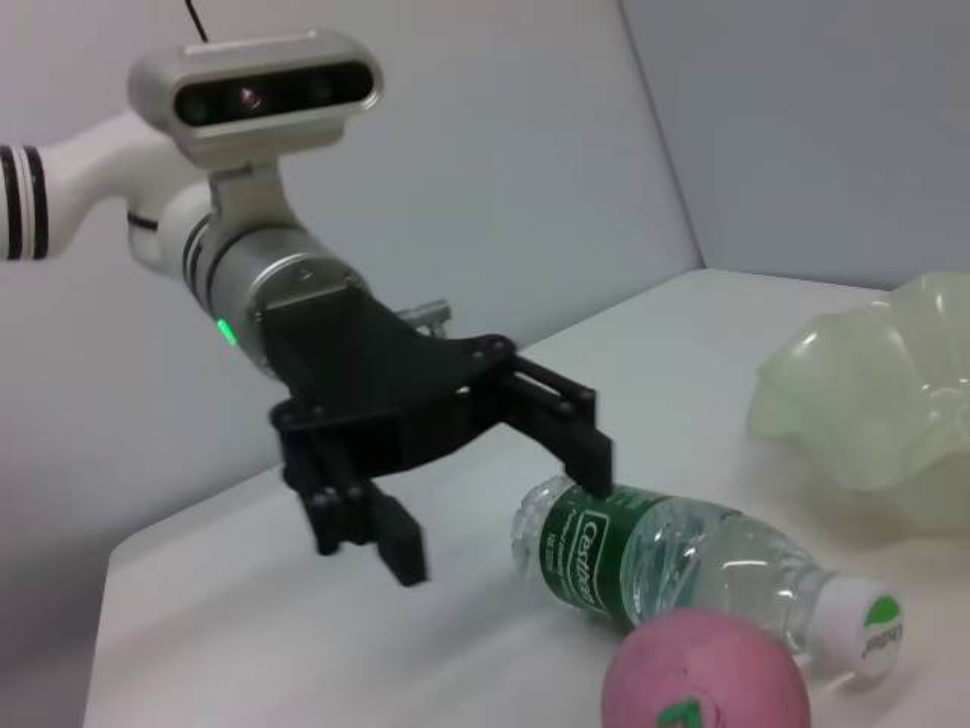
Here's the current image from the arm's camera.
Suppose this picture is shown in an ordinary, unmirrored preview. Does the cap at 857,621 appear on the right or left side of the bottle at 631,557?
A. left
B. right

B

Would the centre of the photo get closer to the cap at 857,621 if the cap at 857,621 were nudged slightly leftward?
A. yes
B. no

A

